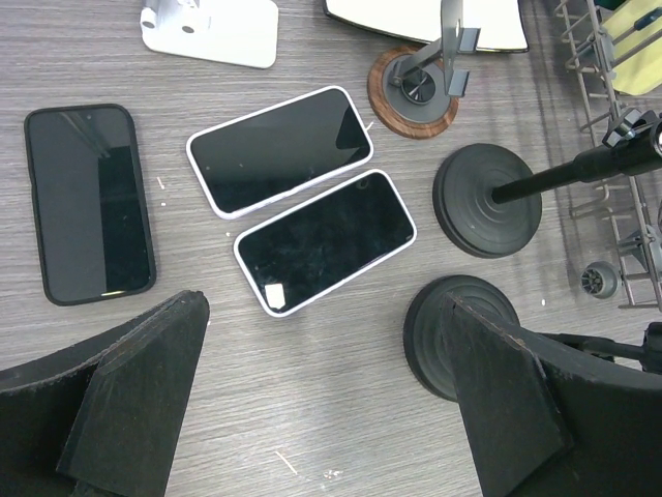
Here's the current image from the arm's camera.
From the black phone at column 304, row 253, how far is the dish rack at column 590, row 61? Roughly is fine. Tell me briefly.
Estimated: 32 cm.
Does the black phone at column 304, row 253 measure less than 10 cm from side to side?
yes
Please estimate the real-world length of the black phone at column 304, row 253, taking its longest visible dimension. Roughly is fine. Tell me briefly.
About 15 cm.
